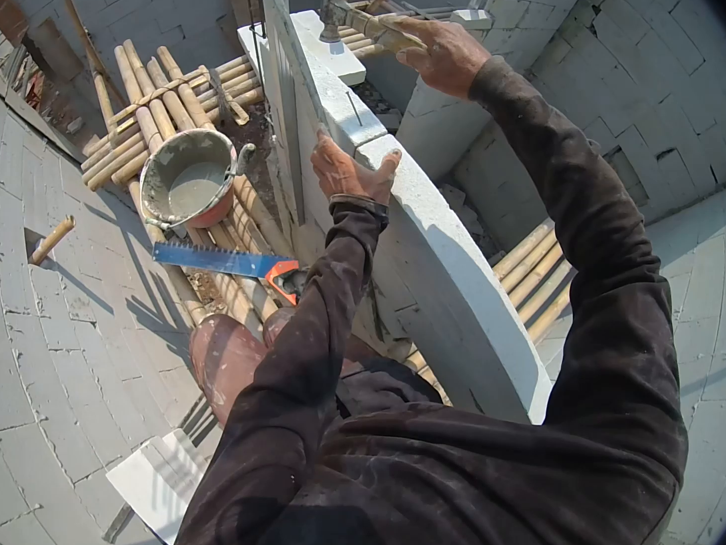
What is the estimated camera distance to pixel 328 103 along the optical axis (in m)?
0.493

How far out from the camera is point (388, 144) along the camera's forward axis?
495 millimetres

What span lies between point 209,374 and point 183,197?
1.788ft

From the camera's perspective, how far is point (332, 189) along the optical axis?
443 millimetres

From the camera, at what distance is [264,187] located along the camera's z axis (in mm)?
2646

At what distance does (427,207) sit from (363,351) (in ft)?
1.078

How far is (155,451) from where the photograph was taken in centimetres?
59.8

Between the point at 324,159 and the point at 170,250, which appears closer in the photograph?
the point at 324,159

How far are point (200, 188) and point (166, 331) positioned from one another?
137.2 centimetres

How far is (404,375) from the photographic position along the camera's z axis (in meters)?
0.573

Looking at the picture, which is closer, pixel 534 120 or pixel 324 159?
pixel 534 120

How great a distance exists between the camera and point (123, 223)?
6.007 feet

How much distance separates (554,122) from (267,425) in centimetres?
42.1

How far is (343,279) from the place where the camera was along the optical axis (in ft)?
1.273

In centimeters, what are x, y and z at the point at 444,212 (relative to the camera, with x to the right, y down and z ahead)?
(13.4, -9.7, 48.3)

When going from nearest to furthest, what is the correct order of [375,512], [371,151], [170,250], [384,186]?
1. [375,512]
2. [384,186]
3. [371,151]
4. [170,250]

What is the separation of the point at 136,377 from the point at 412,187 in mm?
1461

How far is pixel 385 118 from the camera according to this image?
3101 millimetres

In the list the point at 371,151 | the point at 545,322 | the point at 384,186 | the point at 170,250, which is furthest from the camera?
the point at 545,322

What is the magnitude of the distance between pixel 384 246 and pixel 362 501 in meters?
0.496

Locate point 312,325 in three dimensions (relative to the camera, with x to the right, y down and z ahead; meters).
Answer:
(-0.059, 0.062, 0.353)

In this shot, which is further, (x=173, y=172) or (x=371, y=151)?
(x=173, y=172)

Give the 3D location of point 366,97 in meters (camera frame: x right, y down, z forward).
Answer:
(0.086, -1.878, 2.920)
